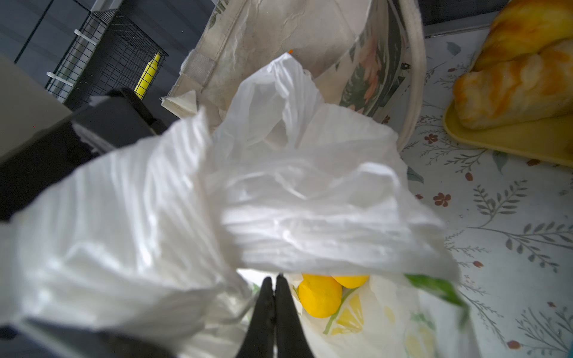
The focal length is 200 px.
What is the depth value of the cream canvas tote at (278, 31)? No need to be exact. Answer in a sentence. The depth is 32 centimeters.
Please determine how far apart pixel (46, 132) and the cream canvas tote at (278, 31) are. No need to be exact. Answer in a sentence. They're about 33 centimeters apart.
How far back from the lens is pixel (79, 118)? No need to be exact. Answer in a sentence. I'd say 7 centimeters.
Estimate the true distance between pixel (513, 39) and pixel (79, 118). No need to be exact. Tell me briefly. About 38 centimeters.
please estimate depth for pixel (513, 39)
No need to be exact. Tell me briefly. Roughly 22 centimeters.
From the camera, how far is pixel (86, 29)? No need to be exact. Answer in a sentence. The depth is 39 centimeters.
Which of pixel (242, 61) or pixel (128, 109) is the shorter distance from the camera? Tell me briefly. Pixel (128, 109), I think.
